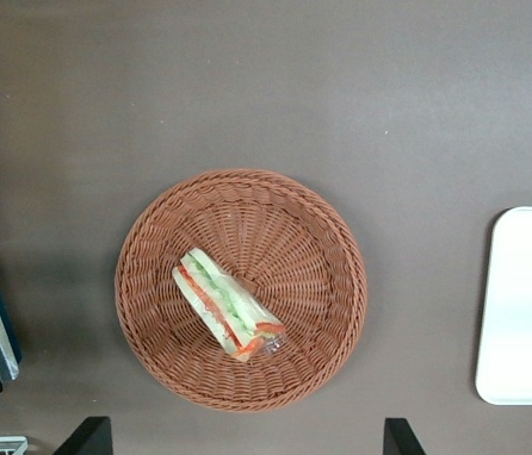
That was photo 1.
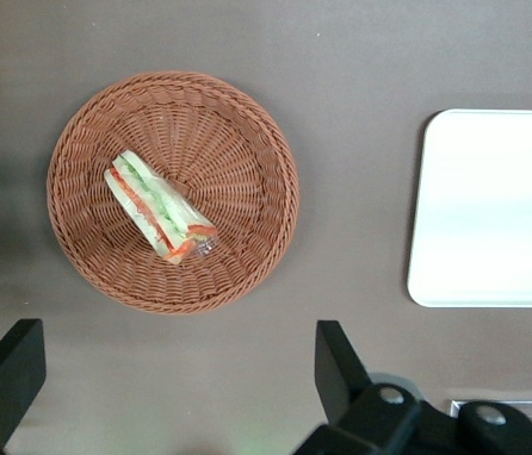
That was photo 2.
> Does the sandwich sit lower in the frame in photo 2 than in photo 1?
No
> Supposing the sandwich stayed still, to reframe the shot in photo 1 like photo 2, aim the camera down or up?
Down
